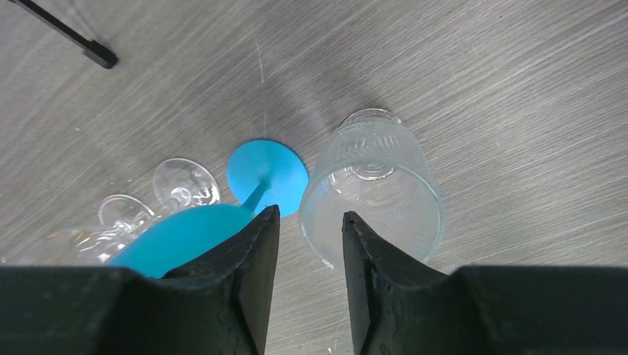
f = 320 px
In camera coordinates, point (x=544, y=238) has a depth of 25.8 centimetres.
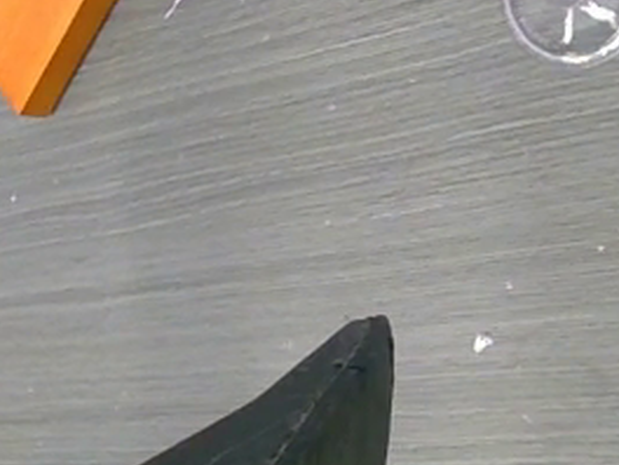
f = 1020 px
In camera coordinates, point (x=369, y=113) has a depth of 46.9 centimetres.
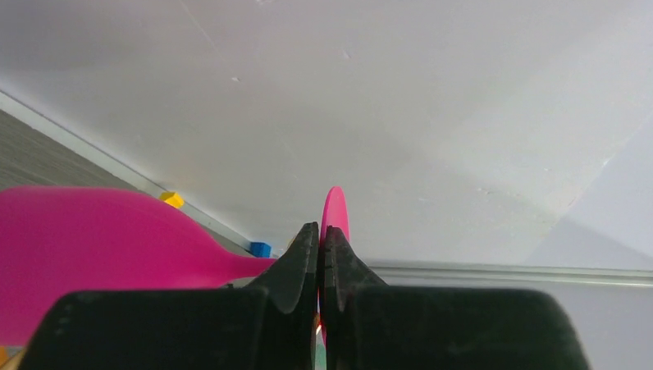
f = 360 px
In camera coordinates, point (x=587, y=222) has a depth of 54.5 centimetres.
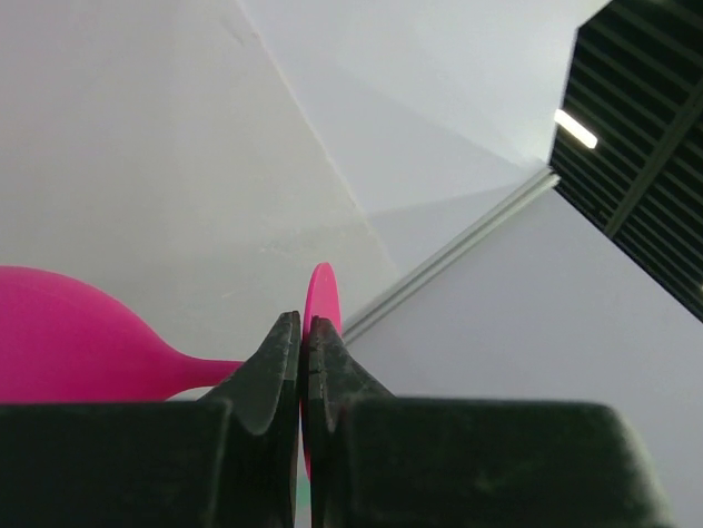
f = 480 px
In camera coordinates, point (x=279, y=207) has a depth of 53.0 centimetres.
